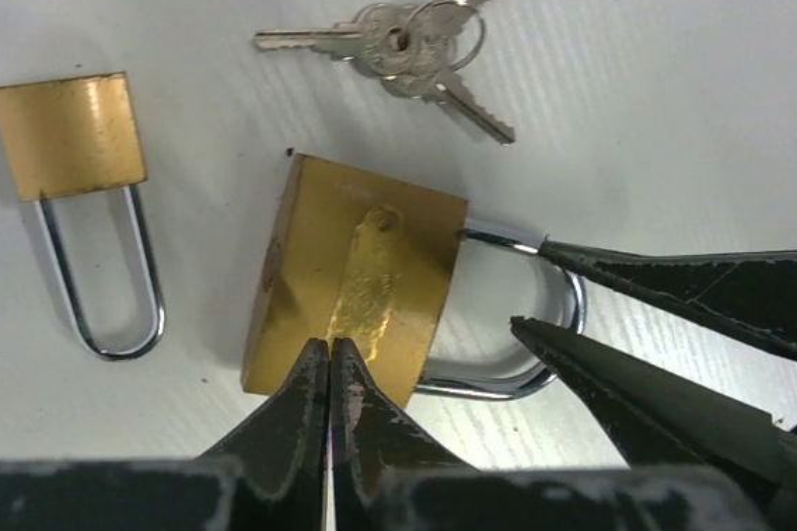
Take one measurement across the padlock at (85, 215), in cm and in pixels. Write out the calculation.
Actual size ≈ 7.3 cm
Endpoints: (56, 79), (117, 359)
Size in pixels = √((117 - 56)² + (359 - 79)²) = 287 px
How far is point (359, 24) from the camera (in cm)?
16.2
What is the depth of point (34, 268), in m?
0.154
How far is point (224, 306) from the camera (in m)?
0.171
